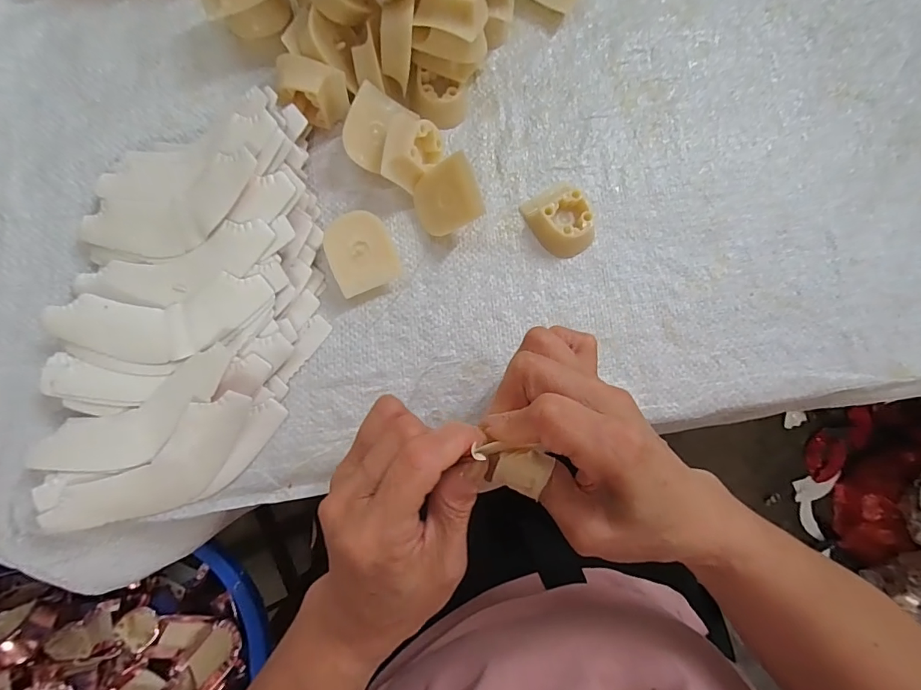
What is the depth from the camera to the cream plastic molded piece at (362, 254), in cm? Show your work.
Edges: (345, 213), (375, 288)
True size parallel to the image plane ~ 5.0 cm
Apparent size = sqrt((375 - 345)**2 + (288 - 213)**2) = 81 px
Focal length ~ 440 px
Distance = focal length * true size / apparent size = 440 * 5.0 / 81 = 27.2 cm
